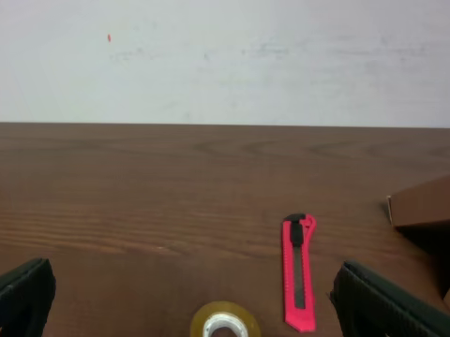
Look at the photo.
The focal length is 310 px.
[request] How deep is the box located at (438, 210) relative to the fingertips, in the gripper's pointing direction?
A: 9.0 cm B: 4.9 cm C: 16.4 cm
[reply] C
[request] Sideways move to line up with the box, please.
A: left: 22.9 cm B: right: 22.9 cm
[reply] B
